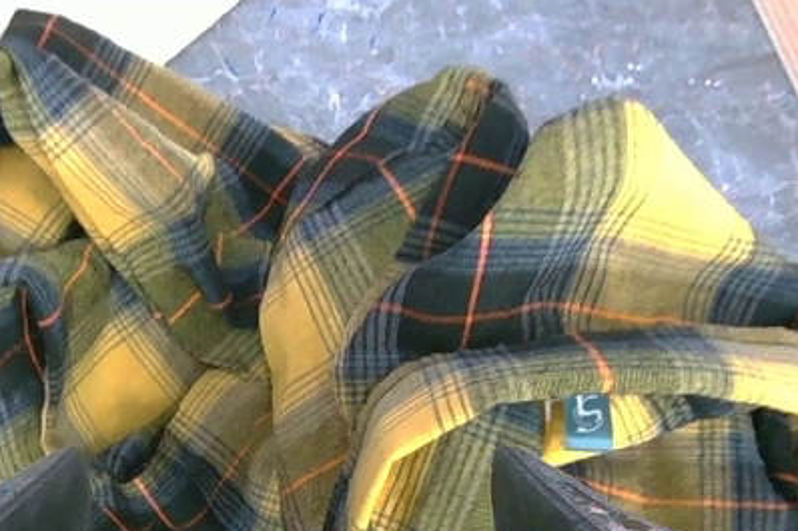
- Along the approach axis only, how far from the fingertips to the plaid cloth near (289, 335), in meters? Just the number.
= 0.112
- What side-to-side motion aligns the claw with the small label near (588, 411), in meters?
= right 0.095
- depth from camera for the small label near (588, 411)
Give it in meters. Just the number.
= 0.248
